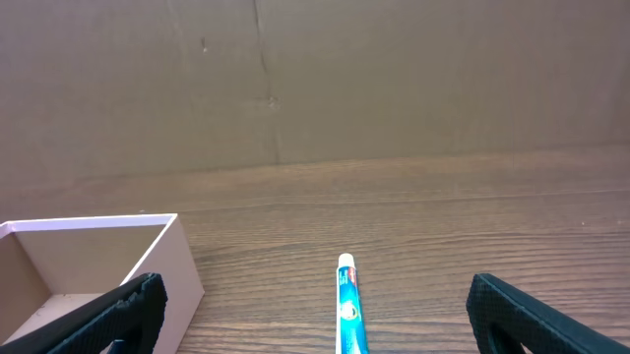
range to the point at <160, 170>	0.66 m
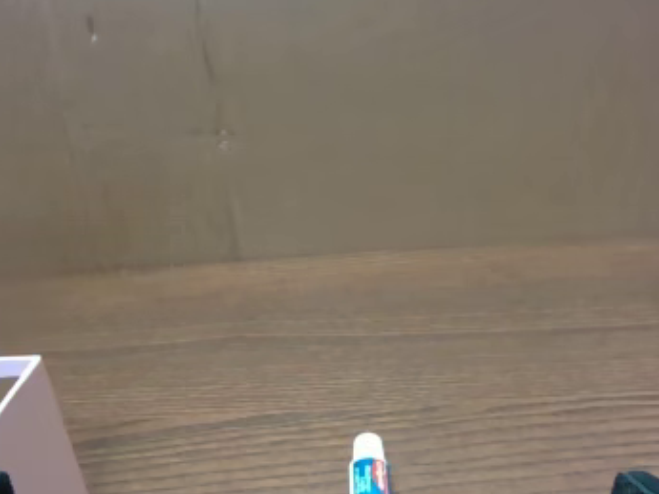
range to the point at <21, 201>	0.61 m
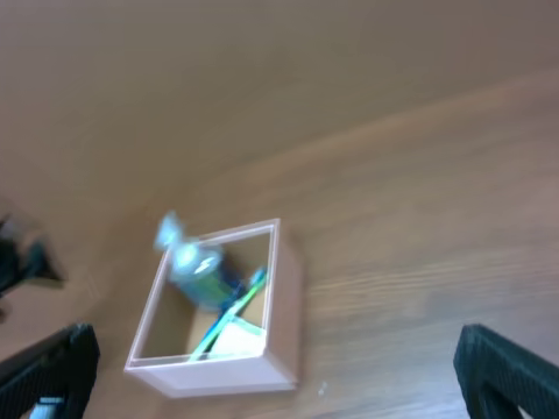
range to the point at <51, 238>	1.00 m
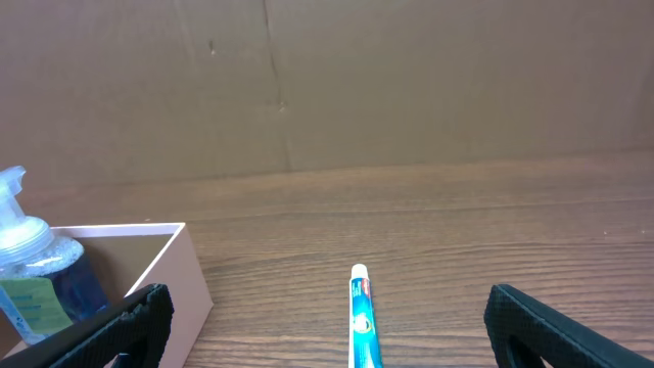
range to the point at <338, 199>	0.53 m
